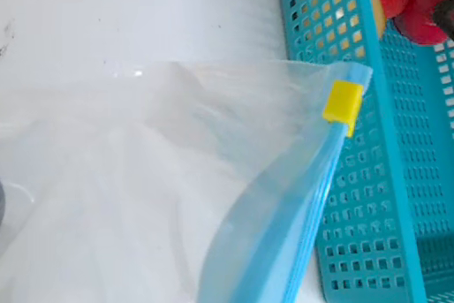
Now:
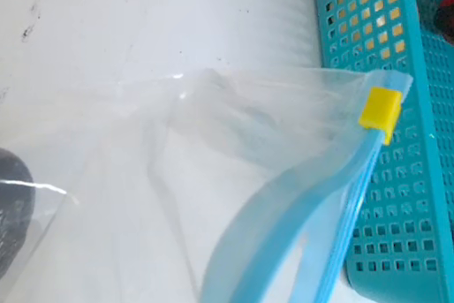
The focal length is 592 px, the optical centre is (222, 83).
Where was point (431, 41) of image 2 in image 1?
[391, 53]
